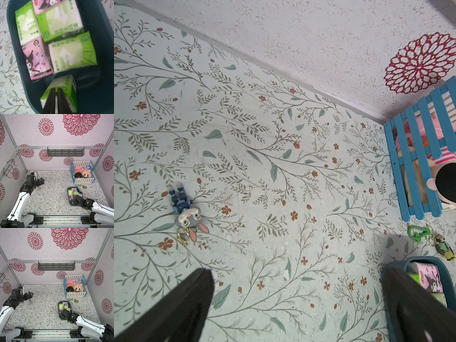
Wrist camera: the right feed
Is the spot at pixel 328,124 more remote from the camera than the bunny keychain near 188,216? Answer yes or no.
yes
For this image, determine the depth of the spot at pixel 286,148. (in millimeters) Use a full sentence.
The distance from the camera to the spot at pixel 286,148 is 431 millimeters.
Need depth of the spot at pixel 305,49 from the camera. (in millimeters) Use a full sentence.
In this image, the depth of the spot at pixel 305,49 is roughly 474 millimeters.
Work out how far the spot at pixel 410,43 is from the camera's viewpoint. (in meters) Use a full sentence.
In camera coordinates, the spot at pixel 410,43 has a depth of 0.429 meters.
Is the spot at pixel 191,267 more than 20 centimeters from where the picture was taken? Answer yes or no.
yes
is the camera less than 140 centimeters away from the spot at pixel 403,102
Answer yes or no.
yes
